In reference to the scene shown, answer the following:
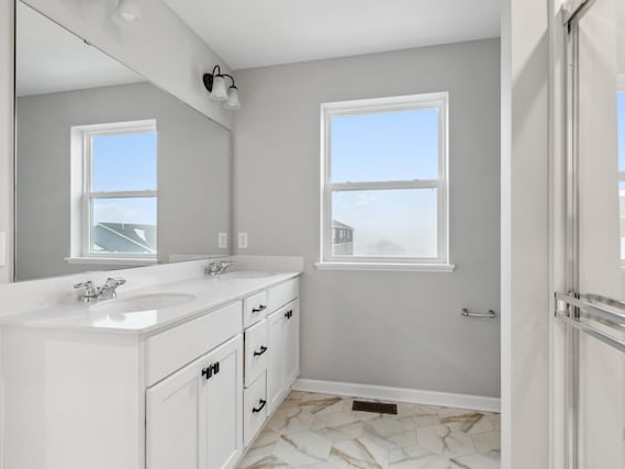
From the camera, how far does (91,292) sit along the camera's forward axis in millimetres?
1378

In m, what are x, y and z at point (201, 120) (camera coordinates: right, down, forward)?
(-0.74, -0.76, 2.29)

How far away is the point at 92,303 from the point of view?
53.5 inches

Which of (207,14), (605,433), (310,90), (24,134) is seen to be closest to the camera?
(605,433)

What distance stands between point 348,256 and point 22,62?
6.63 ft

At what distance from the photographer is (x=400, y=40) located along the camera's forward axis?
90.1 inches

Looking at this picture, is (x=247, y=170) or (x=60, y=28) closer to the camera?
(x=60, y=28)

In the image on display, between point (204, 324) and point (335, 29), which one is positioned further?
point (335, 29)

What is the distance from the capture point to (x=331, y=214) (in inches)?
102

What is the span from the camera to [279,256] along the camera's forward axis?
2.58 metres

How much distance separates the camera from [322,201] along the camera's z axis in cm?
257

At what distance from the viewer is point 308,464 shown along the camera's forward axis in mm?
1712

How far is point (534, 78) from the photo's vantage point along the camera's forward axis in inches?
46.0

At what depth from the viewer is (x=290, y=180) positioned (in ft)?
8.43

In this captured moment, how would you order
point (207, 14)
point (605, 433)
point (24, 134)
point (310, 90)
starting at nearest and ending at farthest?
point (605, 433) → point (24, 134) → point (207, 14) → point (310, 90)

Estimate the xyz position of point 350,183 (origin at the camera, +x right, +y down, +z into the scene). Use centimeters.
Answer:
(28, -37, 255)

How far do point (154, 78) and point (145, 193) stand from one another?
2.02ft

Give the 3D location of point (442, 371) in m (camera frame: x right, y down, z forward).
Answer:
(0.87, 0.92, 2.34)

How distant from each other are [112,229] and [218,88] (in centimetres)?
118

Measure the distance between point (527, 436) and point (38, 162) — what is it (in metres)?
1.98

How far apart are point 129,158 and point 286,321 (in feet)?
4.31

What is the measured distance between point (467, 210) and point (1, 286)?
93.3 inches
